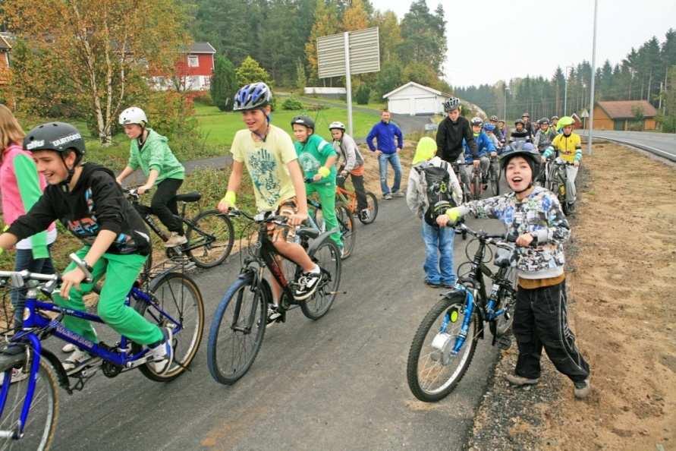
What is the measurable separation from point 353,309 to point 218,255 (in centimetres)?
299

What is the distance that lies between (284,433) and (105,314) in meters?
1.48

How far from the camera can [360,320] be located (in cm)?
511

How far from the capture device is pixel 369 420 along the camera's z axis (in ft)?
11.2

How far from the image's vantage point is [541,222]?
3369 millimetres

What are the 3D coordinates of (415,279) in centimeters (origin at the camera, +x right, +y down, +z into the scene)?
(105, 73, 635)

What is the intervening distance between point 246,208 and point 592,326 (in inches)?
298

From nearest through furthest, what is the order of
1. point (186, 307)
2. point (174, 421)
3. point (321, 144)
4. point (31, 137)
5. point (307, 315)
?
point (31, 137), point (174, 421), point (186, 307), point (307, 315), point (321, 144)

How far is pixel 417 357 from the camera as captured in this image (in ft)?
11.1

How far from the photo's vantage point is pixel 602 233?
8344 millimetres

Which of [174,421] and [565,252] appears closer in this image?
[174,421]

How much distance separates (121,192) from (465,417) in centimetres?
295

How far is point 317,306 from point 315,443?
2106 mm

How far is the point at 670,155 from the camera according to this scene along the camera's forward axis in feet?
69.8

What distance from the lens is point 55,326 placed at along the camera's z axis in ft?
9.88

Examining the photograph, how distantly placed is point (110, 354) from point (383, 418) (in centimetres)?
203

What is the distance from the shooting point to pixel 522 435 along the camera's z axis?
3.18 meters

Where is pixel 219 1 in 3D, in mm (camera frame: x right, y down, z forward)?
(-18306, -34558, 72375)

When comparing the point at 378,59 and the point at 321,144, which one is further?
the point at 378,59

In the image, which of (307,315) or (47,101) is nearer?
(307,315)

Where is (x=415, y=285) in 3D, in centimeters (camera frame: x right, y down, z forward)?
(101, 79, 609)

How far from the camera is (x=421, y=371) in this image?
352 centimetres

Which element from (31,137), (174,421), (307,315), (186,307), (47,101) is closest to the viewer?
(31,137)
